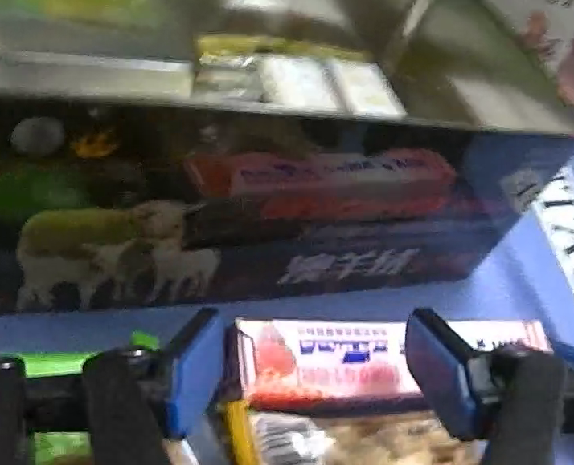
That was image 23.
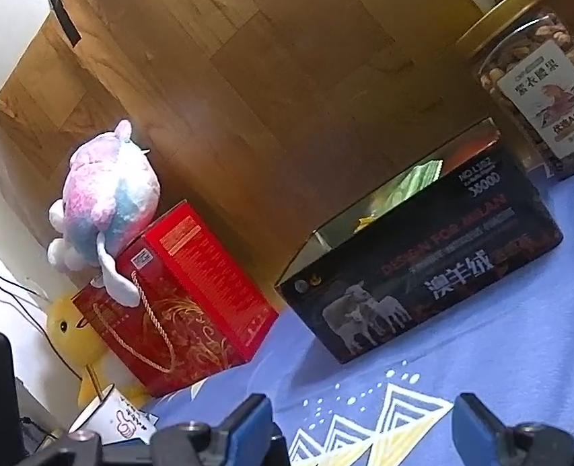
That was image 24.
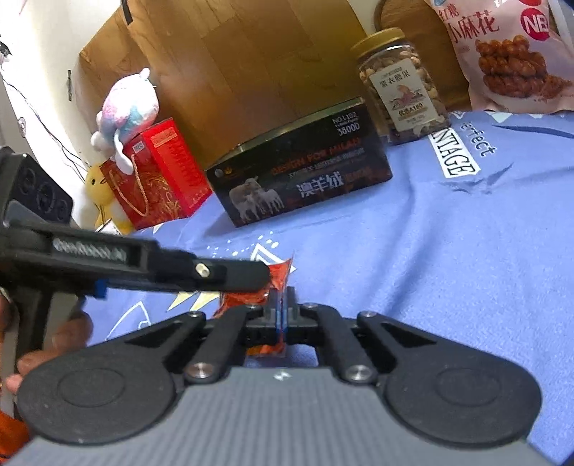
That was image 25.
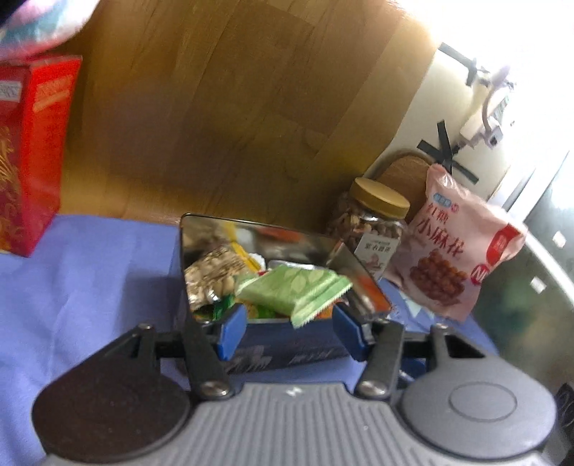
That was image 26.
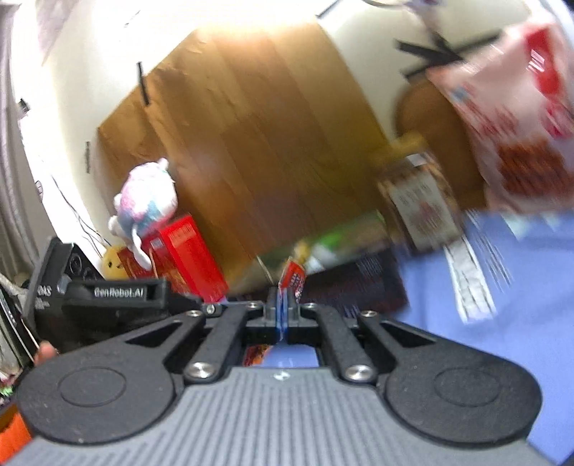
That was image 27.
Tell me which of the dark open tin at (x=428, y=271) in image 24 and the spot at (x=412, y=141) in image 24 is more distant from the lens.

the spot at (x=412, y=141) in image 24

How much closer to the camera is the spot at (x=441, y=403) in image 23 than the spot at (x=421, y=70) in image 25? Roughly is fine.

14 cm

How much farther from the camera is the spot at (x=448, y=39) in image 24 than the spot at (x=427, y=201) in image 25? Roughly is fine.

28 cm

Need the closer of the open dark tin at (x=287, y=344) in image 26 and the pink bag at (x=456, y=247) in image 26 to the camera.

the open dark tin

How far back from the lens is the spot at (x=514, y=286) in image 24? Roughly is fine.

29 cm

